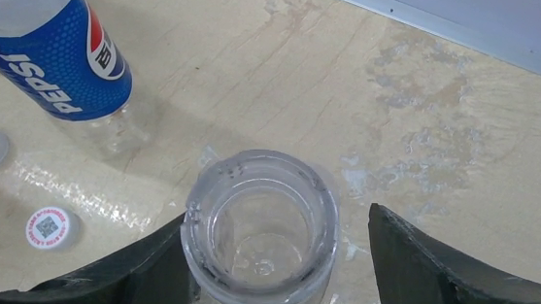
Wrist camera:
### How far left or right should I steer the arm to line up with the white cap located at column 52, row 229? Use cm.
Looks like 15.8 cm to the left.

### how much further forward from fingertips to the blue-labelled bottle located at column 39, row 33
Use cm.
The blue-labelled bottle located at column 39, row 33: 5.8 cm.

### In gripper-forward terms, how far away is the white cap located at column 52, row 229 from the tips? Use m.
Approximately 0.047 m.

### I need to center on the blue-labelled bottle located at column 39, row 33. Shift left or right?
The blue-labelled bottle located at column 39, row 33? left.

